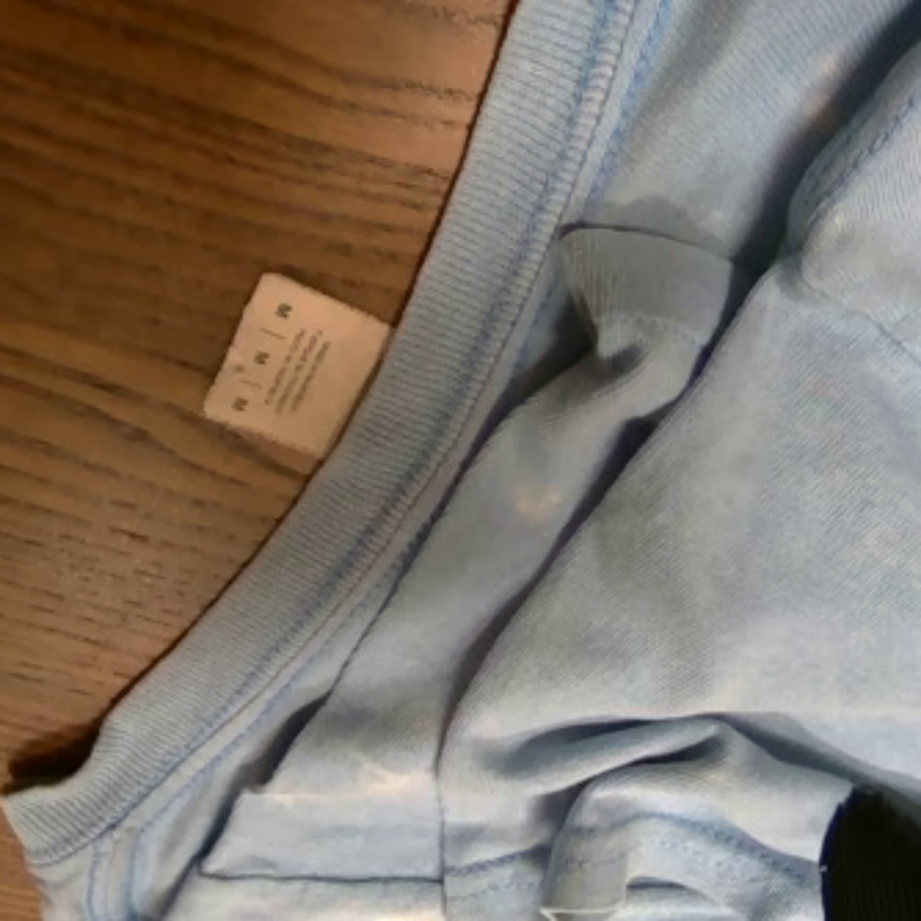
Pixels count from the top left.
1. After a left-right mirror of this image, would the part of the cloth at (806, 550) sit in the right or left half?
left
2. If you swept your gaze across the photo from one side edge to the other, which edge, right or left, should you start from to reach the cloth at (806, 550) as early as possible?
right
